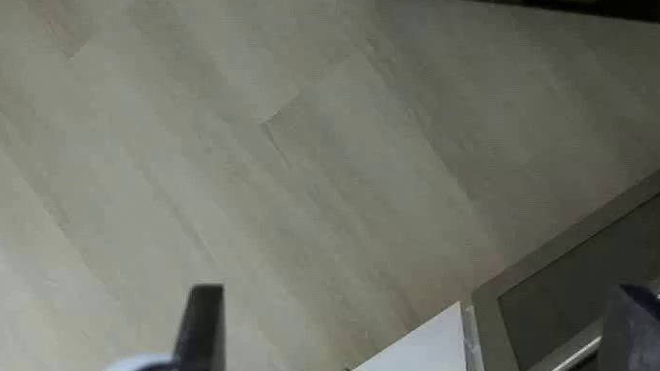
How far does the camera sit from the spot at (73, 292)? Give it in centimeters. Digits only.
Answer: 140
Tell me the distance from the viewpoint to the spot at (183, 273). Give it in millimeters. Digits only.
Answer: 1356
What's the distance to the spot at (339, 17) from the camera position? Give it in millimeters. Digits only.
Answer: 1278
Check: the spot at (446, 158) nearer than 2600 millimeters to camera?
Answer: Yes.
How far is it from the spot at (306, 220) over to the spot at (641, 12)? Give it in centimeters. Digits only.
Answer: 64
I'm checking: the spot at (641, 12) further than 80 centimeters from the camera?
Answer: Yes.
